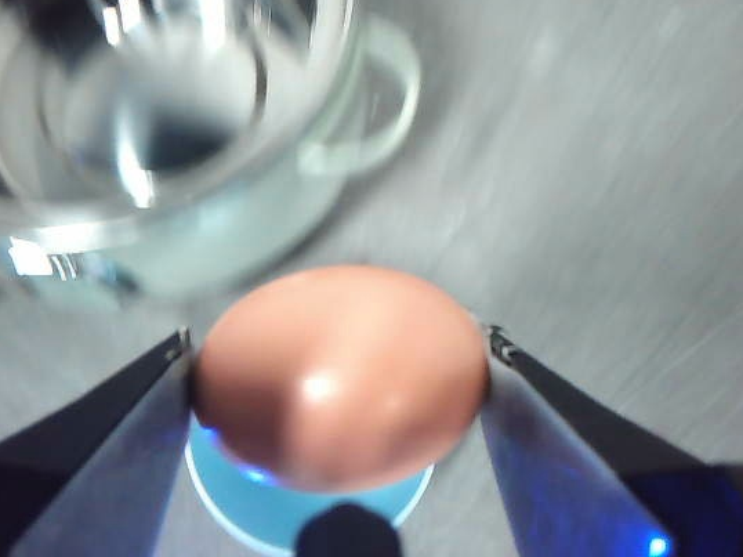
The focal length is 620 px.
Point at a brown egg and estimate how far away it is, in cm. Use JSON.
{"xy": [341, 378], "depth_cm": 10.7}
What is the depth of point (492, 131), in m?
0.388
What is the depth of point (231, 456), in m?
0.115
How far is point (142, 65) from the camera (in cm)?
38.7
